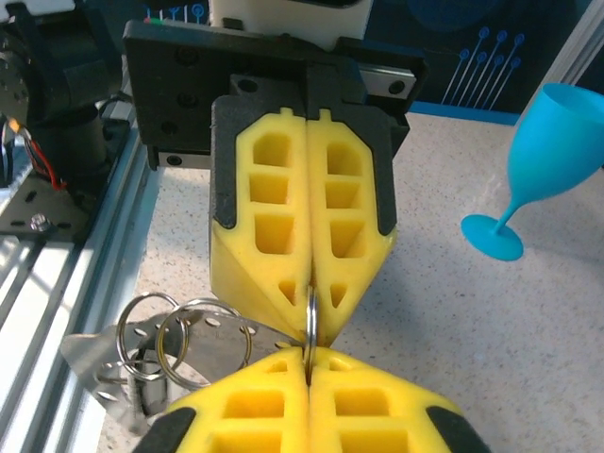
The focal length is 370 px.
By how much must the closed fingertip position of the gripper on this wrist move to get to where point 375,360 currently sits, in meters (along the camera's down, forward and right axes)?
(0.067, 0.195, 0.055)

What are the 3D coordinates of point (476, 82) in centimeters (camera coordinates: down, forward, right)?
(-28.6, 71.0, 33.5)

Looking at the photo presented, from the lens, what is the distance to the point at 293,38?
0.404 ft

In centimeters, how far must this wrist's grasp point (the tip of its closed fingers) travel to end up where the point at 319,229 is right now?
3.5

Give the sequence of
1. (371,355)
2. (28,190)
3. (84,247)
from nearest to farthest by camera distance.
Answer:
(371,355) < (84,247) < (28,190)

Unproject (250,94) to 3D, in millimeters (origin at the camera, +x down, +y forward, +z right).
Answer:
(-39, 107, -15)

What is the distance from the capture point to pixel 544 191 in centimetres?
34.9

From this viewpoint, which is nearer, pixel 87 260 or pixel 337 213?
pixel 337 213

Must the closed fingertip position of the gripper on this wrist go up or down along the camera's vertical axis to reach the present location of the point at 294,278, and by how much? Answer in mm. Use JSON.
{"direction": "up", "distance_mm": 22}

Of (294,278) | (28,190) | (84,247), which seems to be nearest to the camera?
(294,278)

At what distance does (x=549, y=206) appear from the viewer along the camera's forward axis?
509mm

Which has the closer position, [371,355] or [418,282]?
[371,355]

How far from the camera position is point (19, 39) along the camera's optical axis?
0.250 metres

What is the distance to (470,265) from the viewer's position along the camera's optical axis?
388 millimetres

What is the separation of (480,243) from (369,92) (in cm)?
33.6

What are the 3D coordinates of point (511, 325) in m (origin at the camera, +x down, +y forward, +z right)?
(0.088, 0.339, 0.193)

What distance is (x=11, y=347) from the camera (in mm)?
244

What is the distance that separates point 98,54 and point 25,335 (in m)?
0.218

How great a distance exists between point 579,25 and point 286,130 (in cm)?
80.5

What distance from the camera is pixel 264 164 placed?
107mm

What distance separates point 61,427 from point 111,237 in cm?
16.3

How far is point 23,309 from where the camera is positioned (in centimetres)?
26.4

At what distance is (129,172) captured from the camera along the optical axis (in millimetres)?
399

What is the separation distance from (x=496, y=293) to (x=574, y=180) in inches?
4.93

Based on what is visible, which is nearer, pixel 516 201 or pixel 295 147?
pixel 295 147

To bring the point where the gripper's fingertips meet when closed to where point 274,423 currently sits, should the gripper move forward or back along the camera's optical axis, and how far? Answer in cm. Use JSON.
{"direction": "back", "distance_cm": 3.4}

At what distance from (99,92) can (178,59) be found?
0.243 metres
